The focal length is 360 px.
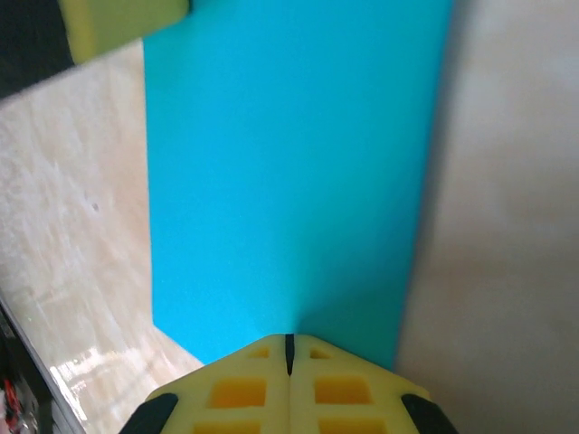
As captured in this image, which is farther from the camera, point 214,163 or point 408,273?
point 214,163

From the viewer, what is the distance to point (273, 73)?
0.274 feet

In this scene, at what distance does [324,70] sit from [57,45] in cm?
5.3

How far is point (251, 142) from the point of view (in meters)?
0.093

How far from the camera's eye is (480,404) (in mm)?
67

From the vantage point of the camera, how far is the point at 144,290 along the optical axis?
0.146 meters

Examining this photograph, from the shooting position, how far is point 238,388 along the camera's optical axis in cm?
7.2

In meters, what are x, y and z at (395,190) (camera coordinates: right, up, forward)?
(0.021, 0.006, 0.071)

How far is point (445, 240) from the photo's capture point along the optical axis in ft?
0.215

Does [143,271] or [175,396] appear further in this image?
[143,271]

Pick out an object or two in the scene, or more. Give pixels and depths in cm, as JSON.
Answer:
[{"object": "sheet", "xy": [289, 172], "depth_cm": 8.7}]

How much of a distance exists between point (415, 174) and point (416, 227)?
10mm

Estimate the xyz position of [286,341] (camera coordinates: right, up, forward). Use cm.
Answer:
(-0.1, -2.9, 8.5)

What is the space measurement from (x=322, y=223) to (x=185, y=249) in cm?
5.8

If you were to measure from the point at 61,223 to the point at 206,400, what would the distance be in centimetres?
17.2

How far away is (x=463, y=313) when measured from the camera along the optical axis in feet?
0.217

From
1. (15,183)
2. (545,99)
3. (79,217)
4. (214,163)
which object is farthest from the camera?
(15,183)

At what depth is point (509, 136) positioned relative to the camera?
5.6 centimetres
